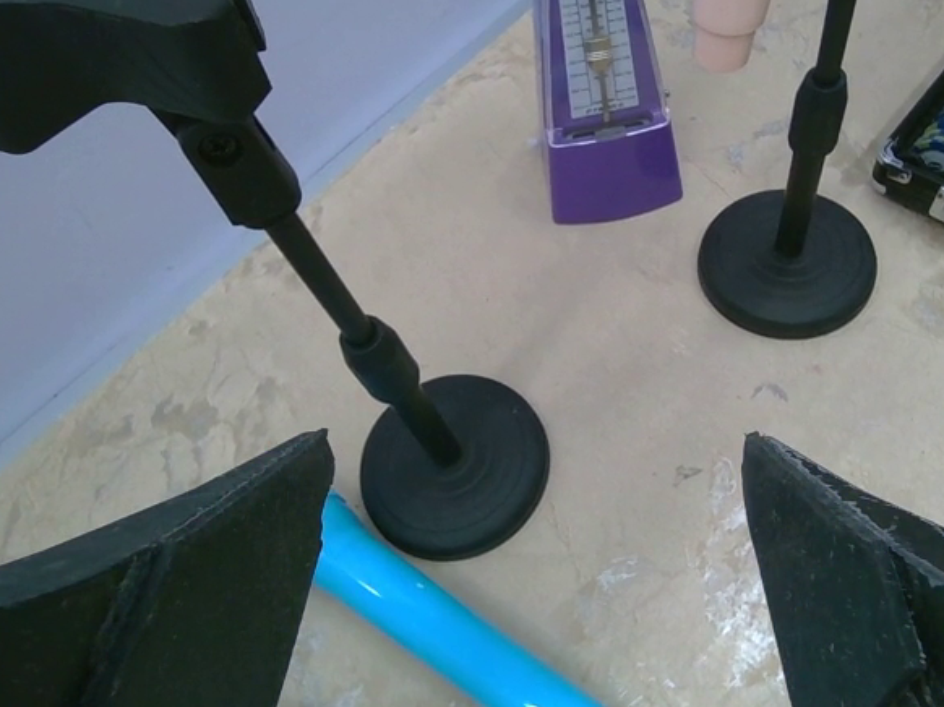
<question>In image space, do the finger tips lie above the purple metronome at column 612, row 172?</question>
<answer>No.</answer>
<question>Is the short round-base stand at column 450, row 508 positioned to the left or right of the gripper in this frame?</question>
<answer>It's left for the short round-base stand at column 450, row 508.</answer>
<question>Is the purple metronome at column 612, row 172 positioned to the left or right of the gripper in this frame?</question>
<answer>It's right for the purple metronome at column 612, row 172.</answer>
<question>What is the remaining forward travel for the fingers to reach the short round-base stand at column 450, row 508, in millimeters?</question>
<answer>Approximately 103 millimeters.</answer>
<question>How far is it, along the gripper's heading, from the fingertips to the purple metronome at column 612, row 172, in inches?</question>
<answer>12.0 inches ahead.</answer>
